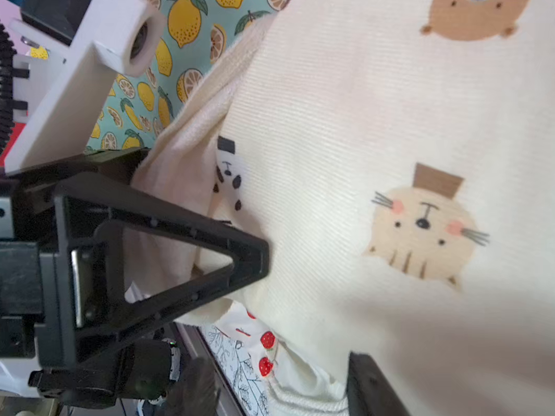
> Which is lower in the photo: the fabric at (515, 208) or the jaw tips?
In the photo, the jaw tips appear lower than the fabric at (515, 208).
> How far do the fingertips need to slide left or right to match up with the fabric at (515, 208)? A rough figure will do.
Looks like 6 cm to the right.
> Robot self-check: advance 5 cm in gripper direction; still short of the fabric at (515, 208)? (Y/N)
N
